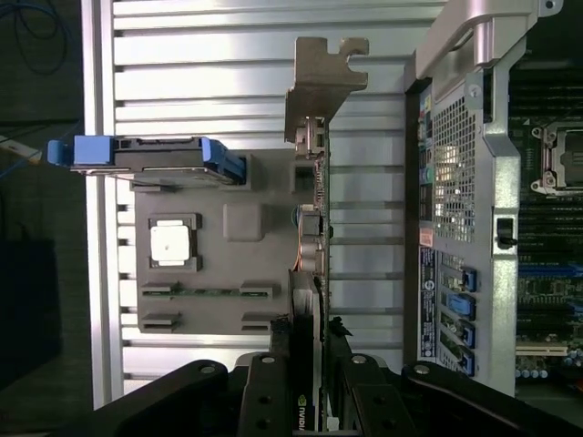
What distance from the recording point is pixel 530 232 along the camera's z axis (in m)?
0.371

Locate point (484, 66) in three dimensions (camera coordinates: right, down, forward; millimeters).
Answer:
(130, -105, 238)

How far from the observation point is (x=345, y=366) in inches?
4.08

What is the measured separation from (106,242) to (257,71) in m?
0.265

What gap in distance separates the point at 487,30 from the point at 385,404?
0.813 ft

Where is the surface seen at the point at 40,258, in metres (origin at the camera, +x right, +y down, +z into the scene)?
(-0.913, 0.130, 1.295)

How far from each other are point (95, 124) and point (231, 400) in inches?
16.21

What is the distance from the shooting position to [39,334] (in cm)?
129.6

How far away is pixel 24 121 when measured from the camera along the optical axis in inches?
50.95

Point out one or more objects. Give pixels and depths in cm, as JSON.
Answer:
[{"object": "gpu", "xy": [315, 224], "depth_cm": 14.6}]

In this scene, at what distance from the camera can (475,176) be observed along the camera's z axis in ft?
0.830

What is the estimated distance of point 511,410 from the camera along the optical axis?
81 mm

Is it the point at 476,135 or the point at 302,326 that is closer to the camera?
the point at 302,326

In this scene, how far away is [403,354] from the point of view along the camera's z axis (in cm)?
39.1

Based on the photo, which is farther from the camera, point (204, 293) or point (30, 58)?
point (30, 58)

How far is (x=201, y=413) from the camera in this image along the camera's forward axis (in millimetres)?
94

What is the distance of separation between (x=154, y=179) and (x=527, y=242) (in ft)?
1.242

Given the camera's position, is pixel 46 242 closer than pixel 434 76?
No
